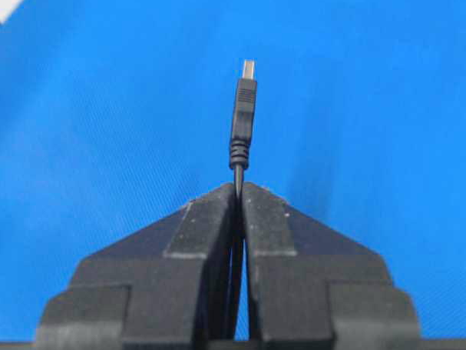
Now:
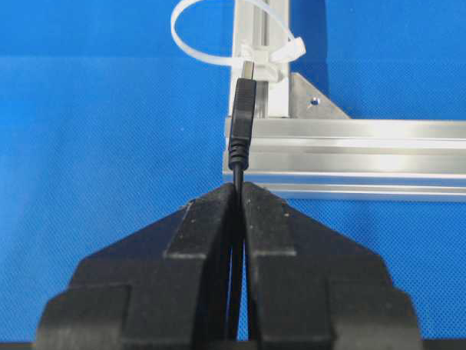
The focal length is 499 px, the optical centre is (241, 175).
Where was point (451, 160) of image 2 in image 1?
out of view
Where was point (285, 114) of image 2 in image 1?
out of view
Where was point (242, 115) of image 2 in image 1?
moved
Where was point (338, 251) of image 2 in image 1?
on the gripper
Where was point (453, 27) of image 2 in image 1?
out of view
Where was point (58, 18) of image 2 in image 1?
out of view
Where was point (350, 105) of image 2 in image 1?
out of view
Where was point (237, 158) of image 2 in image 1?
moved
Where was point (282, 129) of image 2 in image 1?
out of view
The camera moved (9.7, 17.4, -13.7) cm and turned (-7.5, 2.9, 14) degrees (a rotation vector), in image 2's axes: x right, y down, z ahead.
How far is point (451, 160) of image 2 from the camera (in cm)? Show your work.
In image 1: out of view, so can't triangulate
Depth by eye ≈ 22.2 cm
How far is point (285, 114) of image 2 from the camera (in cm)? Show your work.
In image 1: out of view, so can't triangulate
Depth by eye ≈ 23.5 cm
